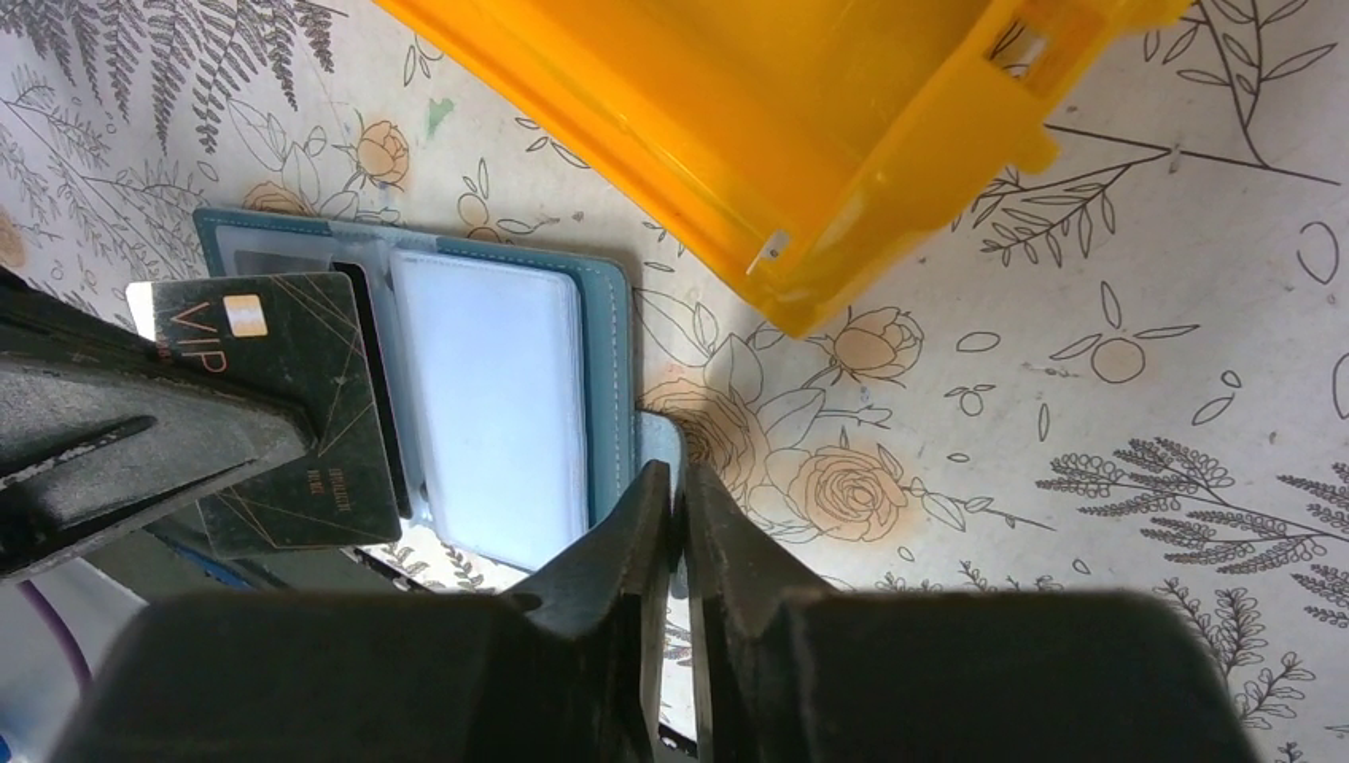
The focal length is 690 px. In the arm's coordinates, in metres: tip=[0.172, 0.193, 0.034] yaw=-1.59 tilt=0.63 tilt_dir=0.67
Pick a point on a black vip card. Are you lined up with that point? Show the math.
Black vip card: pixel (264, 329)
Where the gripper would land if lowered straight down: (728, 418)
Error right in the picture: about -0.119 m
Error up in the picture: about 0.020 m
Picture right, in the arm's axes = (cos(yaw), sin(yaw)) = (cos(-1.59), sin(-1.59)) = (-0.019, -1.000)
Picture up, in the arm's axes = (-sin(yaw), cos(yaw)) = (1.000, -0.019)
Move = error right * picture right + error up * picture up = -0.119 * (-0.019, -1.000) + 0.020 * (1.000, -0.019) = (0.022, 0.119) m
Goal = tip + move = (0.172, 0.193) + (0.022, 0.119) = (0.194, 0.312) m
Distance to move = sqrt(0.022^2 + 0.119^2) = 0.121 m
Lined up (within 0.02 m)? 0.121 >= 0.02, so no
